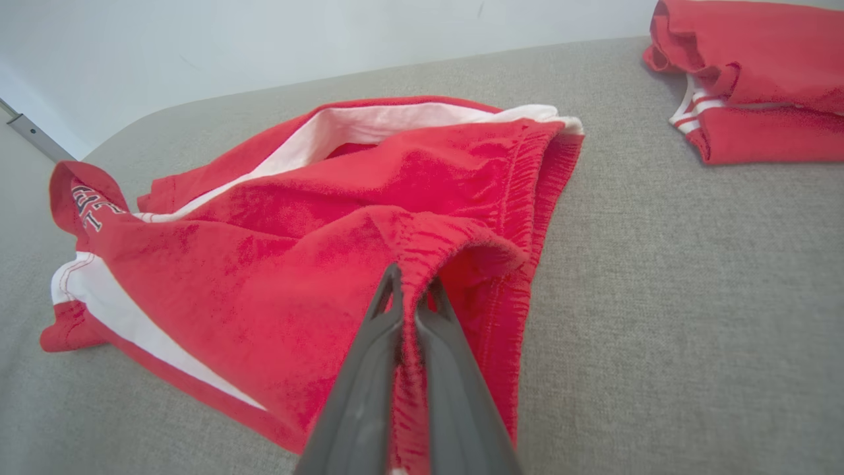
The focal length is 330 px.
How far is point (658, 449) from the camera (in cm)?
10.5
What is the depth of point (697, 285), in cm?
13.1
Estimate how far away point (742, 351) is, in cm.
11.4
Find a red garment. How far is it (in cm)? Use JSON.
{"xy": [221, 281], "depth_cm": 14.8}
